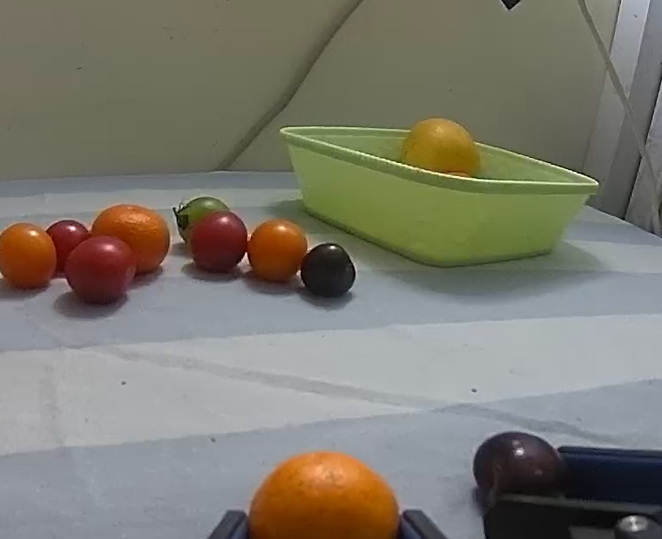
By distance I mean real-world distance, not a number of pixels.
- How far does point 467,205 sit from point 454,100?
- I'd say 31.9 centimetres.
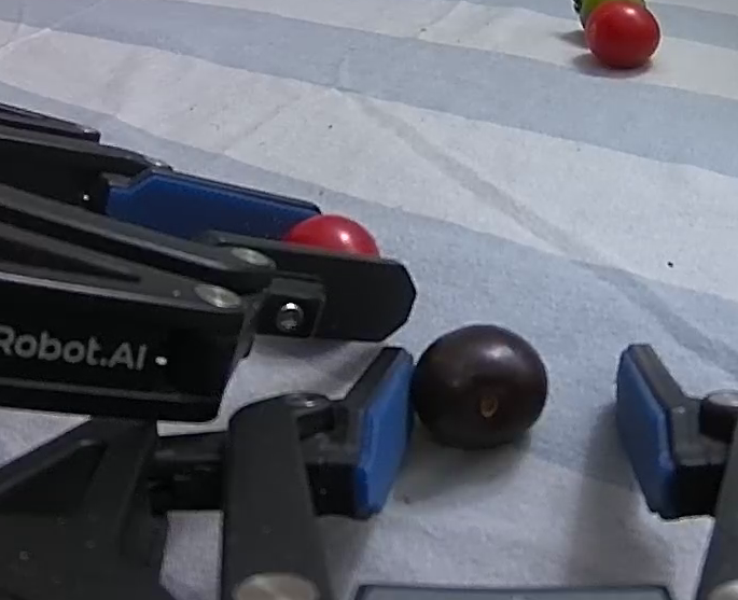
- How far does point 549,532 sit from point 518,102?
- I'd say 18.1 centimetres.
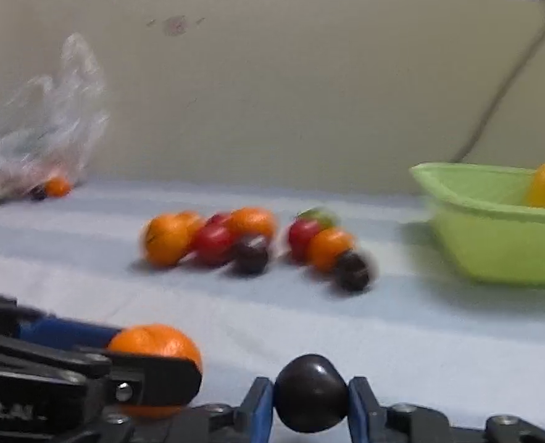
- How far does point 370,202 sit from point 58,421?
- I'd say 42.4 centimetres.
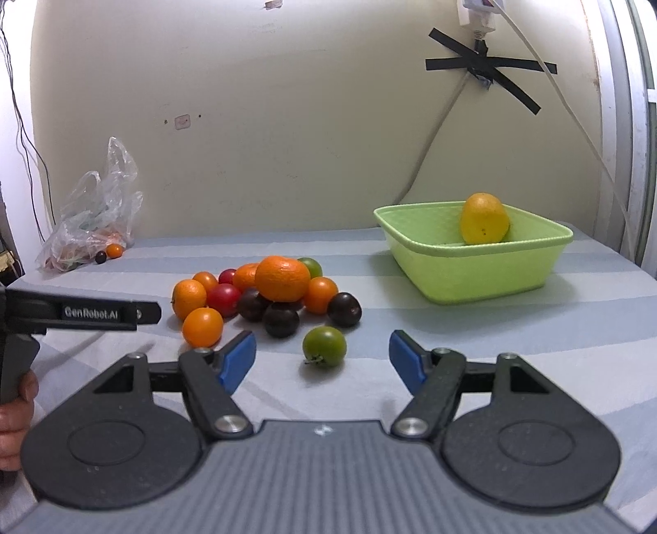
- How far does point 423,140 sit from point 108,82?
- I'd say 62.4 centimetres.
